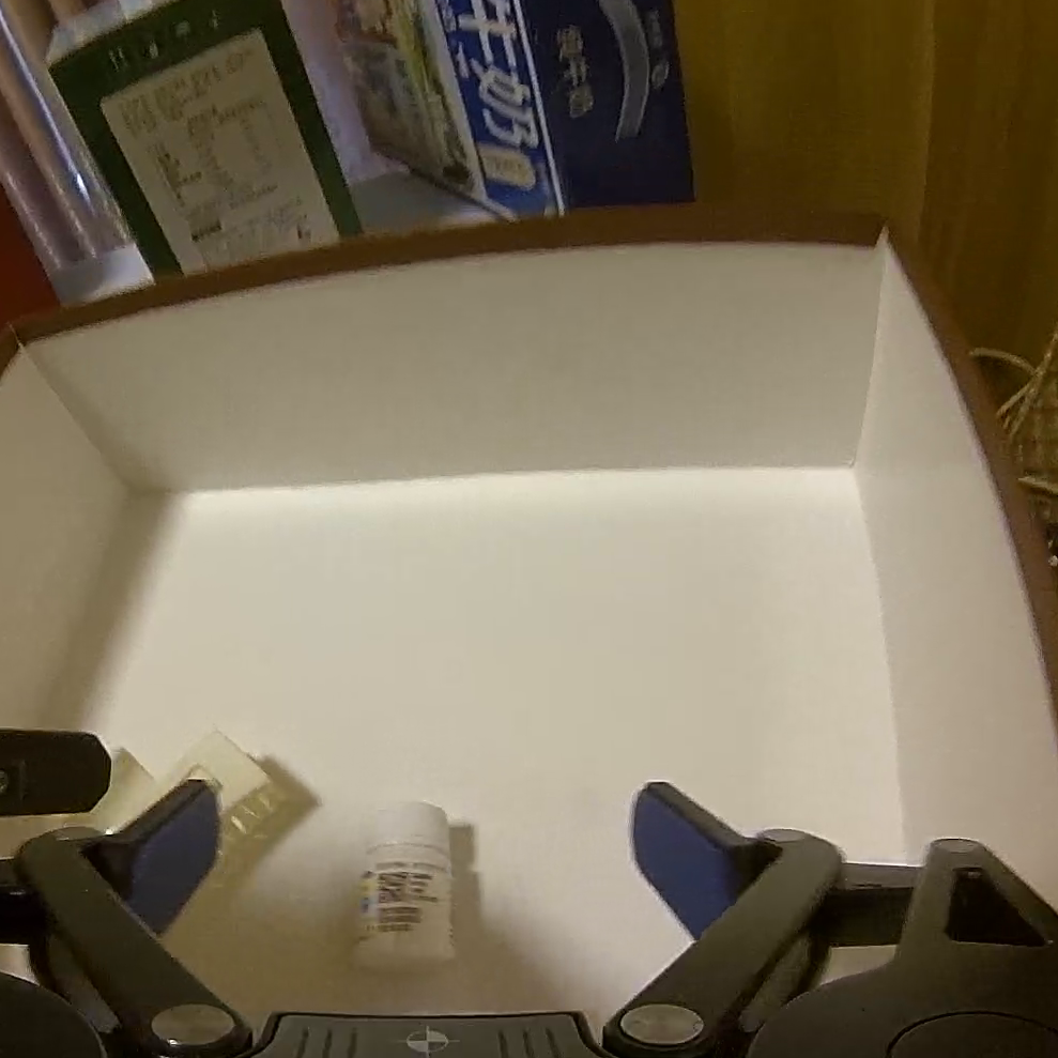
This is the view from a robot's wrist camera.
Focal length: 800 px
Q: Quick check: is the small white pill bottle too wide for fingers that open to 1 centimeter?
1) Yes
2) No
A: 1) Yes
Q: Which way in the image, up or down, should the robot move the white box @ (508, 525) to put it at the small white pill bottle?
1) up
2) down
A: 2) down
